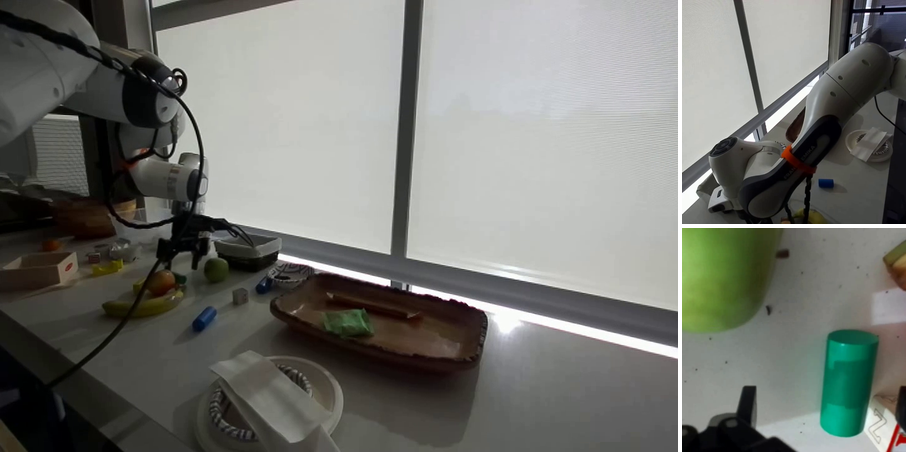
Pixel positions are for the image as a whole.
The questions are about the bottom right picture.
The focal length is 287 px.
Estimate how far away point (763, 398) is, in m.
0.187
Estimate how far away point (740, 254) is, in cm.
10.3
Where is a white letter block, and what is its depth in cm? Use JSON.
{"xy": [878, 425], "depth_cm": 19.4}
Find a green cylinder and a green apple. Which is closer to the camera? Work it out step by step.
Green cylinder: pixel (848, 384), depth ≈ 16.6 cm
Green apple: pixel (687, 275), depth ≈ 10.0 cm
Depths: 10.0 < 16.6
Closer: green apple
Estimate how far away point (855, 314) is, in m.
0.174
